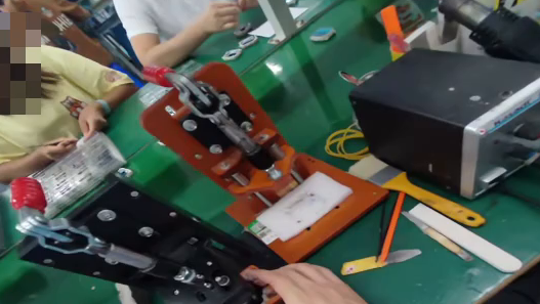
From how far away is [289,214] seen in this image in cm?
40.5

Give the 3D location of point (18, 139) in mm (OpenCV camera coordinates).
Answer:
(-718, -41, 969)

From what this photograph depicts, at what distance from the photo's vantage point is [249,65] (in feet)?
2.886

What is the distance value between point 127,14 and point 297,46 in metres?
0.545

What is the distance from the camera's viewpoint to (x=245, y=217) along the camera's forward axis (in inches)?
17.37

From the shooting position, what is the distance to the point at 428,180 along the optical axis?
0.376 m

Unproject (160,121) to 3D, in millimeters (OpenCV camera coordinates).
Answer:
(-97, -32, 309)

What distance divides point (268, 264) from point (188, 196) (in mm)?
487

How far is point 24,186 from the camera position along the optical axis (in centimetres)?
24.8

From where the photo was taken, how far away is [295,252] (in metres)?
0.359

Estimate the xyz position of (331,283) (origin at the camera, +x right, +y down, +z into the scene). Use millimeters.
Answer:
(63, 173, 287)

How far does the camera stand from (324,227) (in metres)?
0.374

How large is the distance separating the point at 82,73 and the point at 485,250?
3.686 ft

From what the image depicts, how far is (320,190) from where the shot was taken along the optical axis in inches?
16.12

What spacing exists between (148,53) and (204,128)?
81.4cm

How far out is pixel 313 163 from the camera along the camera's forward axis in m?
0.467
